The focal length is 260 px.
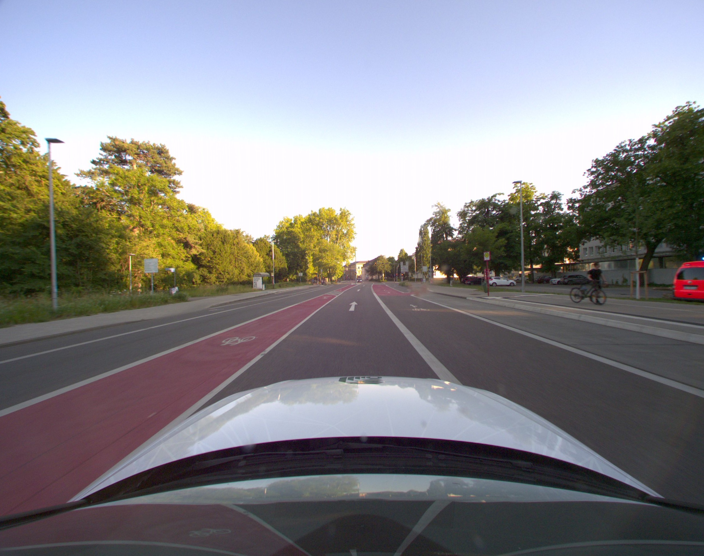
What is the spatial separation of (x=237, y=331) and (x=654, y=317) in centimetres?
1235

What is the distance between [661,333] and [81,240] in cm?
3624

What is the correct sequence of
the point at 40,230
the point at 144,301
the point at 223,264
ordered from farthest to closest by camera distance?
the point at 223,264, the point at 40,230, the point at 144,301

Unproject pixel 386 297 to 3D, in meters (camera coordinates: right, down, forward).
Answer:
(2.29, 1.58, 20.41)

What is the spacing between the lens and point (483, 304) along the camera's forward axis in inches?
572

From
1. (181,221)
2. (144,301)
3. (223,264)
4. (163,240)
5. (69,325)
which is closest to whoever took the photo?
(69,325)

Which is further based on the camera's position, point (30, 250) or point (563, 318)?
point (30, 250)

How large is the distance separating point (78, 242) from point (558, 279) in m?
59.8

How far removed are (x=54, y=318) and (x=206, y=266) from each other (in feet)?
189

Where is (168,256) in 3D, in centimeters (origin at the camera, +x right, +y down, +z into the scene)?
(-2442, -257, 3415)

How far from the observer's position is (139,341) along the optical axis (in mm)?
7142

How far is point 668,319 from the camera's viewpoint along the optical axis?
738 cm

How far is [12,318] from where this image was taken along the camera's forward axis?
11036 millimetres

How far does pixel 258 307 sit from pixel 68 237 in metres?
21.4

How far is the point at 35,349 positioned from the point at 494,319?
13.3 meters

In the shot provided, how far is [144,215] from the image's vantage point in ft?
106

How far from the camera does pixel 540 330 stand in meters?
7.23

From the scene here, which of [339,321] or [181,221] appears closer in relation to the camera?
[339,321]

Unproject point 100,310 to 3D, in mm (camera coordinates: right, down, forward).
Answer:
(-14202, 1858, 14600)

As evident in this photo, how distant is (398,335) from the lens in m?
6.84

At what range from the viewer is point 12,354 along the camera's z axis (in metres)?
6.29

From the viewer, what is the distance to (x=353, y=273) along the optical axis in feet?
228

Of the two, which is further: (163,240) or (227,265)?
(227,265)
